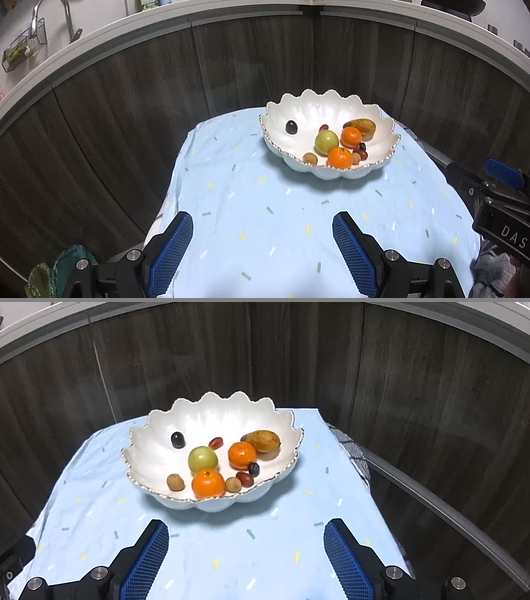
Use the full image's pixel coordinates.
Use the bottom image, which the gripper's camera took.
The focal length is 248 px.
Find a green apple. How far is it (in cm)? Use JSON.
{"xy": [203, 458], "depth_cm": 37.2}
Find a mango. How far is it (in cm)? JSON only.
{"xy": [262, 440], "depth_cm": 39.0}
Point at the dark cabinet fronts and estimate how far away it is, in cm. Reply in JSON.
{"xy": [323, 359], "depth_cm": 51.4}
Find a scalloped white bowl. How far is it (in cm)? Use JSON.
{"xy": [162, 440], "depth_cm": 45.0}
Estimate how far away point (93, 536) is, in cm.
30.5
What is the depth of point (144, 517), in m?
0.34
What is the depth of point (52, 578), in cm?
23.7
